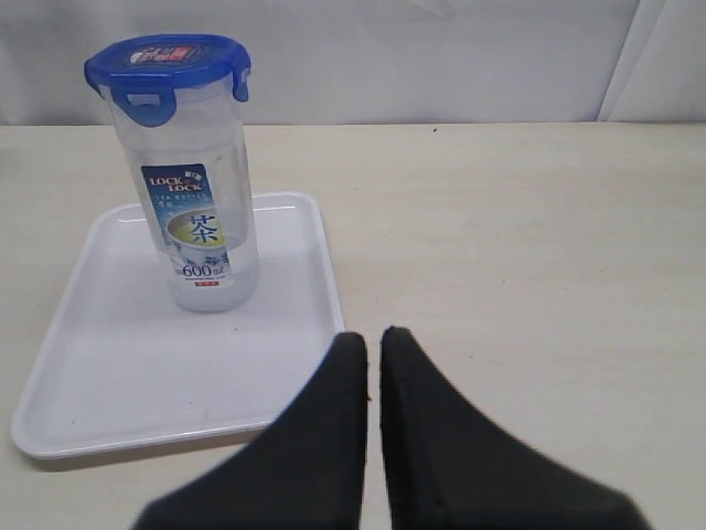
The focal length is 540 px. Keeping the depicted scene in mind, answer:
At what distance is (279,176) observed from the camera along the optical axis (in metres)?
0.577

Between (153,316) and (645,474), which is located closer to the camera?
(645,474)

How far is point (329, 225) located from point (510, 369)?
8.32 inches

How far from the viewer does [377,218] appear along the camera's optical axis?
513 mm

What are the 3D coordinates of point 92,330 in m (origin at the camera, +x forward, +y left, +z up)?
(0.395, 0.187, -0.063)

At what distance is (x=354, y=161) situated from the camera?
602 millimetres

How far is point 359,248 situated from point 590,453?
0.770 ft

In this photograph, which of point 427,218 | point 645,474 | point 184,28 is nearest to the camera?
point 645,474

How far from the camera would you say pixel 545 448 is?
0.320m

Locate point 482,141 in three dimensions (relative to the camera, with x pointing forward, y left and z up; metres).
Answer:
(0.642, -0.153, 0.119)

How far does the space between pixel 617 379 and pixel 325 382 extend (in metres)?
0.331

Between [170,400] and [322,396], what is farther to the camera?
[170,400]

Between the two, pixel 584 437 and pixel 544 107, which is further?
pixel 544 107

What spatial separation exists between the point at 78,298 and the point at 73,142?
0.293 metres

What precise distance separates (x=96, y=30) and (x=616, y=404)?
62.5cm

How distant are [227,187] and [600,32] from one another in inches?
19.26

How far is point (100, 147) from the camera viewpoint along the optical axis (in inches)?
24.69

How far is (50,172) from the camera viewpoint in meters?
0.580

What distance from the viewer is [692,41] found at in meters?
0.609

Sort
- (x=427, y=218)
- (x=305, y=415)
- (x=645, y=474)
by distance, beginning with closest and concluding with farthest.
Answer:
(x=305, y=415)
(x=645, y=474)
(x=427, y=218)

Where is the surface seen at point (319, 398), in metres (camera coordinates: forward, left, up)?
(0.085, 0.005, -0.024)

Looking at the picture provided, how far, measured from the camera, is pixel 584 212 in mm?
520

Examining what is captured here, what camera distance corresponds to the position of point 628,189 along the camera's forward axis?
1.823ft
